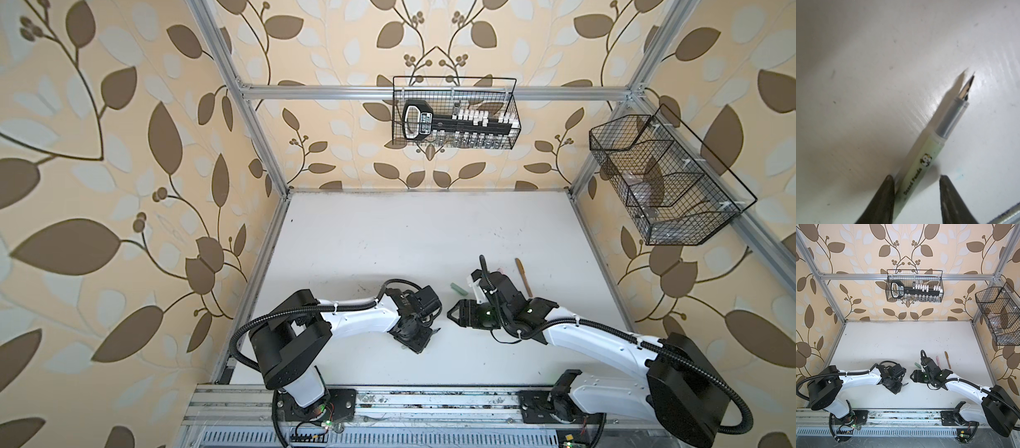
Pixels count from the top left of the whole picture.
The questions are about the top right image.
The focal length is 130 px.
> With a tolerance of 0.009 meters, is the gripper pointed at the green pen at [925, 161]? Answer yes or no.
No.
